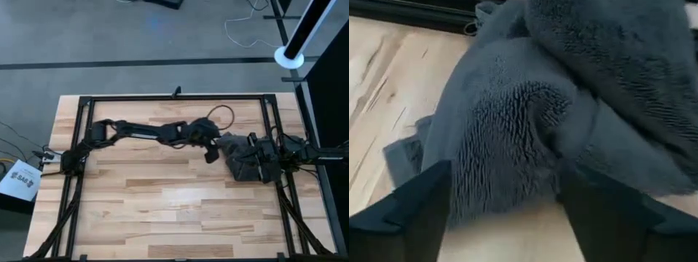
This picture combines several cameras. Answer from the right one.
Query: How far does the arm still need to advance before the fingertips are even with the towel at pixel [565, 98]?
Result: approx. 5.8 cm
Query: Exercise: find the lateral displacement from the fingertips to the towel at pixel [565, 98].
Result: 3.8 cm right
